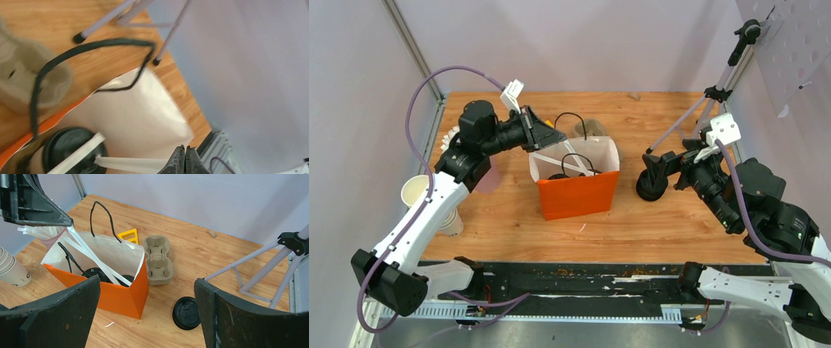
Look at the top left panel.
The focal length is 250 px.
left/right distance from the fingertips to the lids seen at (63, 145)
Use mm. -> 158 mm left
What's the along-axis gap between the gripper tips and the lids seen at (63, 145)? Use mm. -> ~94 mm
